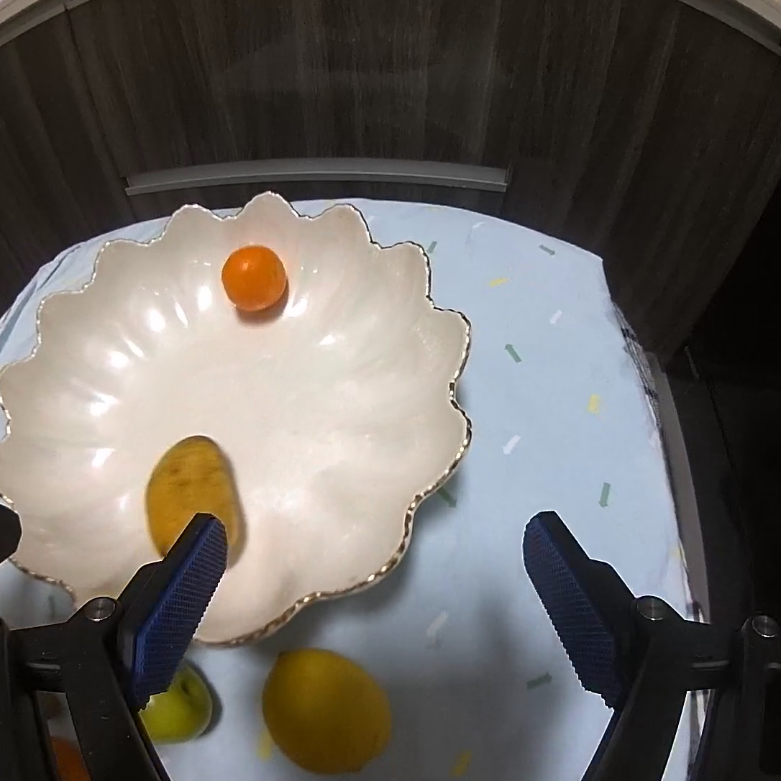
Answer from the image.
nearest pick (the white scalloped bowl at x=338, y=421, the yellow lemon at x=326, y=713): the yellow lemon
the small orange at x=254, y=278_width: 4 centimetres
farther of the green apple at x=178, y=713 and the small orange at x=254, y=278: the small orange
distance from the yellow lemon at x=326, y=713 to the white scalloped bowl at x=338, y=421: 16 centimetres
